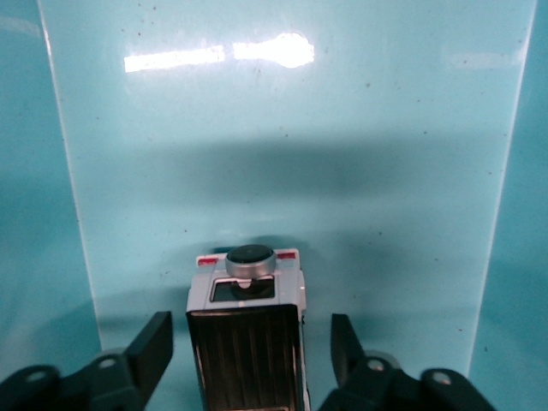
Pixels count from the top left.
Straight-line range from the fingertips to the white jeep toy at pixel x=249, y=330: 3.8 cm.
